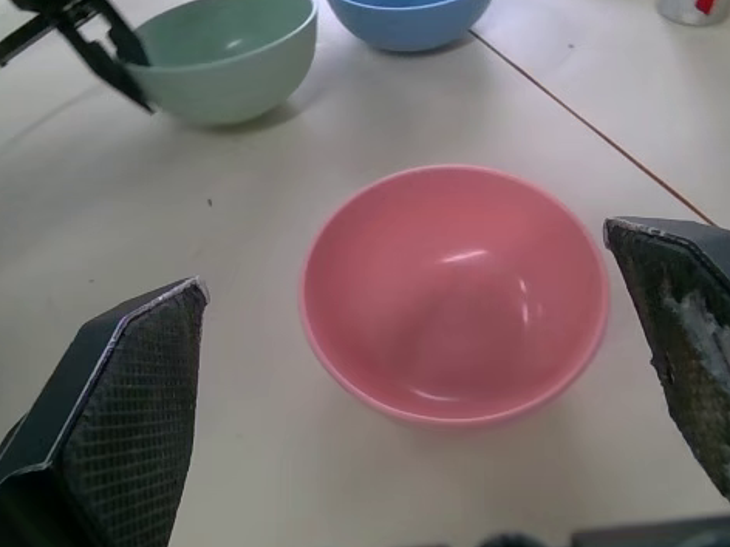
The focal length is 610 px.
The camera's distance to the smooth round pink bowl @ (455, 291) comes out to 11.8 inches.
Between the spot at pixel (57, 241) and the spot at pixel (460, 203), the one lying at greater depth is the spot at pixel (57, 241).
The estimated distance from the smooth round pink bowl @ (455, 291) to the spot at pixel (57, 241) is 9.5 inches.
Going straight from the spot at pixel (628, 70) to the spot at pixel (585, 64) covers 1.1 inches.
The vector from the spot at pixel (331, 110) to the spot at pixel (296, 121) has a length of 1.0 inches.
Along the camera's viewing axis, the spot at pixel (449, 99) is 15.7 inches out.
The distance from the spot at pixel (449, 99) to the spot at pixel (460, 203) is 5.1 inches.
